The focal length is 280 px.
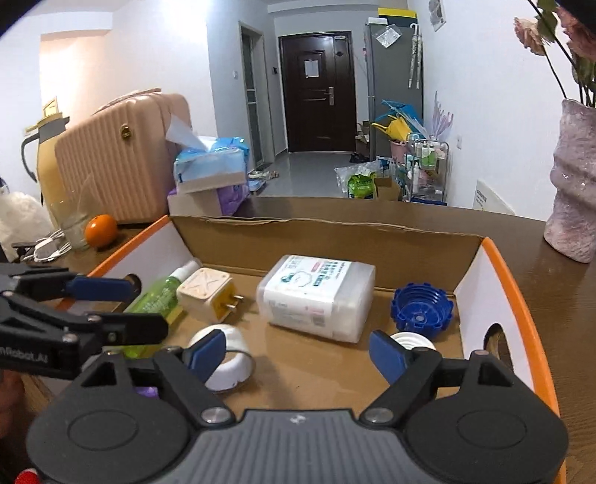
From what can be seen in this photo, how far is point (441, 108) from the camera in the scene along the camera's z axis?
1578 mm

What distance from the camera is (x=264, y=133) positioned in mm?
3557

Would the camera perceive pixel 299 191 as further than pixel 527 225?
Yes

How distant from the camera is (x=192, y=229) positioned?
0.932 ft

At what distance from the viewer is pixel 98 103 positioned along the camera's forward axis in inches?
88.05

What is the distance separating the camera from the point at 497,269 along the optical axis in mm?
166

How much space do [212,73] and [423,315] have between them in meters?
2.788

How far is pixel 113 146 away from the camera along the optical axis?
352 mm

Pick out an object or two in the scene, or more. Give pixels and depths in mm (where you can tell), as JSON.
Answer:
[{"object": "clear wipes box", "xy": [317, 294]}, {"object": "orange", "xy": [101, 231], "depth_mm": 377}, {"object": "pink suitcase", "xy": [123, 156], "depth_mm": 361}, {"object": "blue cap", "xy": [421, 309], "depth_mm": 208}, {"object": "cream plug adapter", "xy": [209, 294], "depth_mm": 220}, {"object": "green spray bottle", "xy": [157, 302], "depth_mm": 225}]

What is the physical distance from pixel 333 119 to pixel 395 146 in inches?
86.23

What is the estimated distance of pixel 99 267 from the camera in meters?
0.199

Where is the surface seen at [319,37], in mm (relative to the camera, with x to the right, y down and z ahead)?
(317, -3592, 3173)

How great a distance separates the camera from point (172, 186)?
16.24 inches

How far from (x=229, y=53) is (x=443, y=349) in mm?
3244

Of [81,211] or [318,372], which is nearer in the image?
[318,372]

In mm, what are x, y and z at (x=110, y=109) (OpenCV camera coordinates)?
(-308, -261, 317)

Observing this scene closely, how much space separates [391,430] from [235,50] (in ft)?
11.355

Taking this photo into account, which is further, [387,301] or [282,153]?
[282,153]
